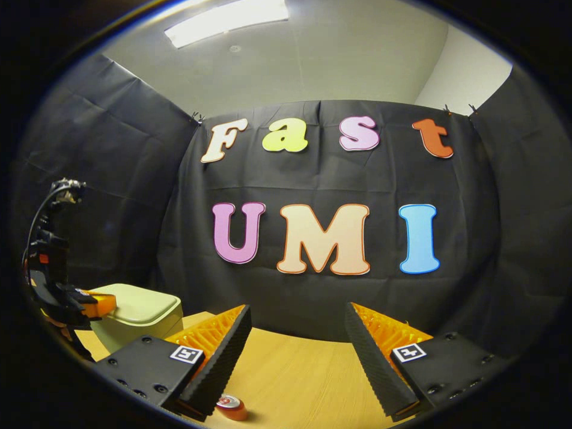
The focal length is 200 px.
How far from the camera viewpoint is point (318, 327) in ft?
2.34

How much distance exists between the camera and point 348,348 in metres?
0.60

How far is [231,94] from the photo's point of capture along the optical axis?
1.92 m

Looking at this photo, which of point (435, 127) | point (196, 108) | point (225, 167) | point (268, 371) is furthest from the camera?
point (196, 108)

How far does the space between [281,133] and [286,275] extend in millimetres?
853

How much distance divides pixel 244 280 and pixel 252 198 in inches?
17.81

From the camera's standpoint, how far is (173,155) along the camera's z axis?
1.22 metres

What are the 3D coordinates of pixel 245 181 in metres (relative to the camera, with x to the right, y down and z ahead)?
(-0.213, -0.199, 1.021)

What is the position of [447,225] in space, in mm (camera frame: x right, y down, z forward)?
(647, 31, 606)

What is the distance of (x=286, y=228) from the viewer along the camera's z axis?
864mm

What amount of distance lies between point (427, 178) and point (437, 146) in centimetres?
23.5

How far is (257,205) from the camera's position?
36.98 inches

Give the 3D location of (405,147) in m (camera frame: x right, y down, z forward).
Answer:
(0.553, -0.375, 0.766)

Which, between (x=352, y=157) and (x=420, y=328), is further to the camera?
(x=352, y=157)

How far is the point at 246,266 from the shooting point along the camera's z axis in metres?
0.89

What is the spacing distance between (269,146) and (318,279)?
2.638 ft

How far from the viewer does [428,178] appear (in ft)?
2.26

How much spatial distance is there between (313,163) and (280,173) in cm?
17.3

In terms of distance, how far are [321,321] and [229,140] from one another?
49.97 inches

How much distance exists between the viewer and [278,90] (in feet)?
6.21

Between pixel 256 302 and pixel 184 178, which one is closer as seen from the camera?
pixel 256 302

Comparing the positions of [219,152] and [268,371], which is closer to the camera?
[268,371]

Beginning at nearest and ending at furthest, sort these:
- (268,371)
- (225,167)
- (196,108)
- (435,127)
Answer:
(268,371) → (435,127) → (225,167) → (196,108)
